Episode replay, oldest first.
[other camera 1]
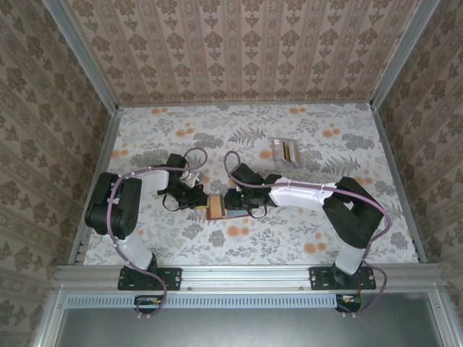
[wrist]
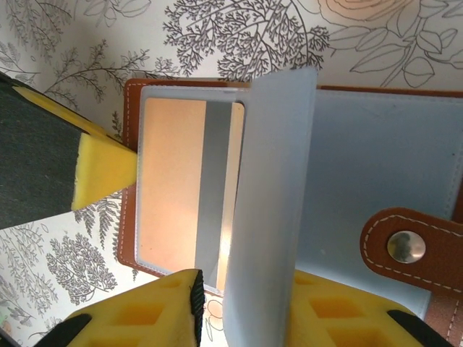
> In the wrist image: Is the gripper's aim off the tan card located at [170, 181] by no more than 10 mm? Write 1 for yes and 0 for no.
0
